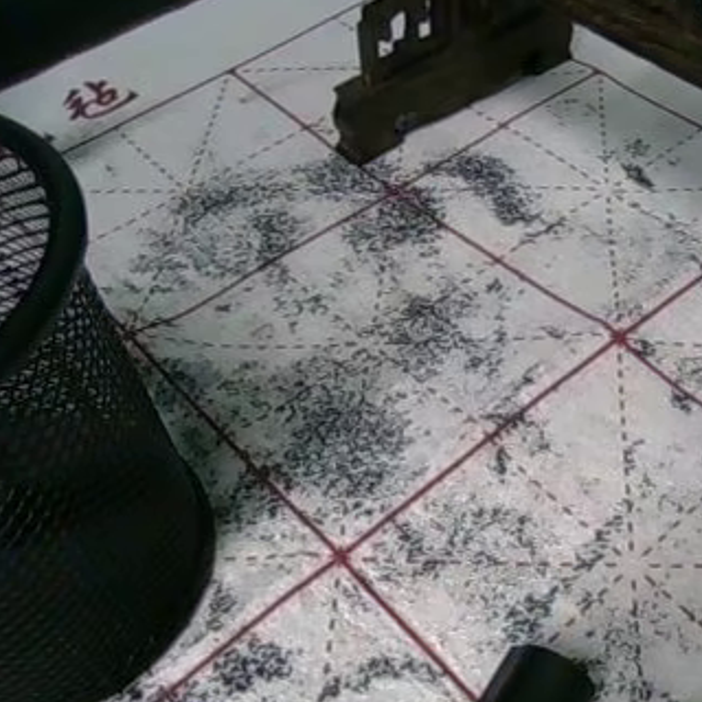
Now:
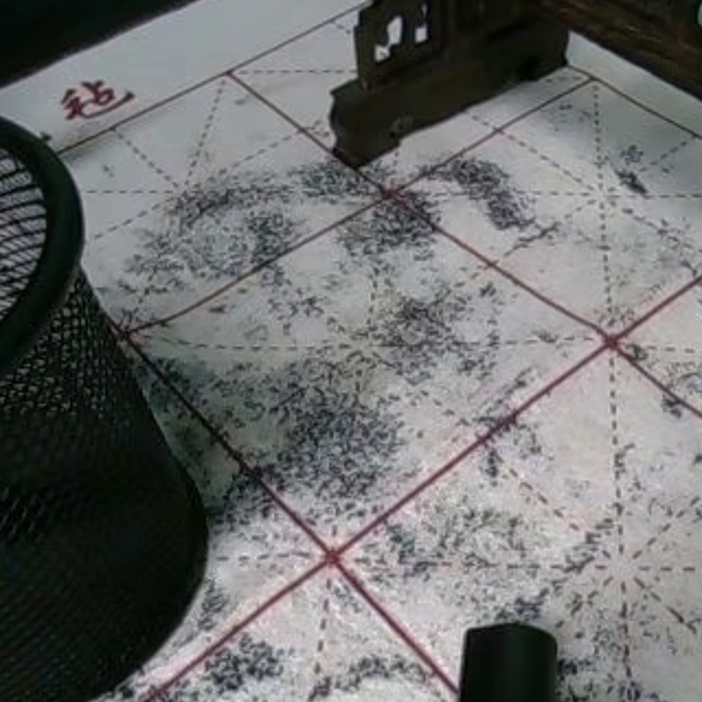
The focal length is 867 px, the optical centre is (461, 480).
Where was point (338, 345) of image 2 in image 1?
[345, 343]
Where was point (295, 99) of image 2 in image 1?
[298, 97]
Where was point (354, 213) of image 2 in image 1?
[358, 211]
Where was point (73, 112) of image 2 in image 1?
[76, 113]
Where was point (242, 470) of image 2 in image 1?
[249, 469]
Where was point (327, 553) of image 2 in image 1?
[336, 553]
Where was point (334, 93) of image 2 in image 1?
[337, 90]
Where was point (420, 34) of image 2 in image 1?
[423, 29]
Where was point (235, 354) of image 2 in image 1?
[241, 353]
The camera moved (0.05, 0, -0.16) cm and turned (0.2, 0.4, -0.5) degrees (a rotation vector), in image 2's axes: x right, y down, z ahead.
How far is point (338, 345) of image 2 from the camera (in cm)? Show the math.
Same point in image 1: (345, 343)
Lens distortion: small
With the camera's turn undone = (345, 343) rotated by (-0.2, -0.4, 0.5) degrees = (340, 345)
Parallax in x = 340 - 338 = 2 px, too small to triangulate
Depth ≈ 25.4 cm
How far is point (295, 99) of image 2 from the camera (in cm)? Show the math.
Same point in image 1: (298, 97)
Lens distortion: small
With the camera's turn undone = (298, 97) rotated by (-0.2, -0.4, 0.5) degrees = (295, 99)
Parallax in x = 295 - 295 = 0 px, too small to triangulate
Depth ≈ 32.3 cm
